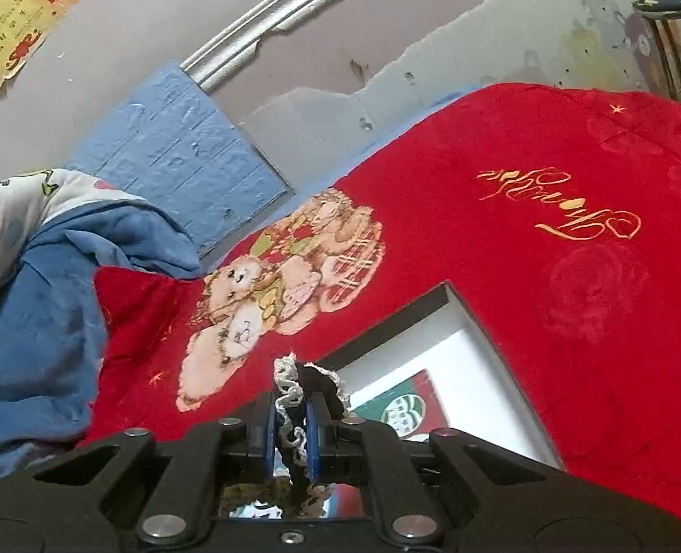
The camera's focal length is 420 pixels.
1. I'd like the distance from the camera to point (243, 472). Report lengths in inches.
3.5 in.
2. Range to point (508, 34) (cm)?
86.2 cm.
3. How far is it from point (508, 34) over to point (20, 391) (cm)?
124.0 cm.
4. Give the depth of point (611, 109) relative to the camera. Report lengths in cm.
36.3 cm.
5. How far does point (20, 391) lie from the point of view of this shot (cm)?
50.2 cm.
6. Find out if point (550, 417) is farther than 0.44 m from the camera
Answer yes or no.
No.
